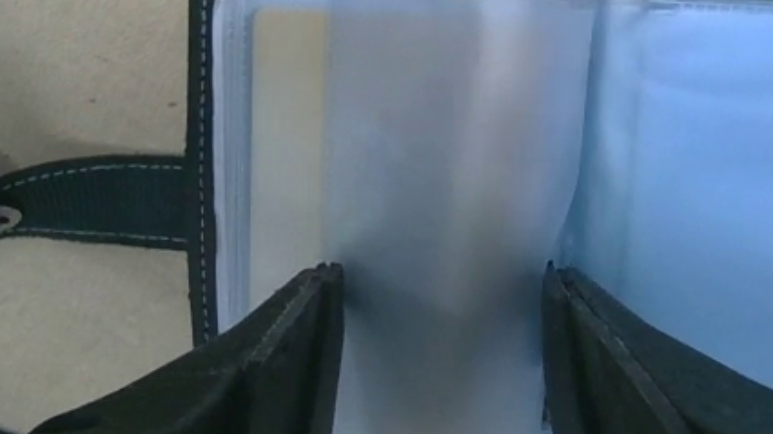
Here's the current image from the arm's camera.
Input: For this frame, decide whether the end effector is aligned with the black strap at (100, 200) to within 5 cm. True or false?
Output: False.
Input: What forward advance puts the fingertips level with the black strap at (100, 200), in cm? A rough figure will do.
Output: 3
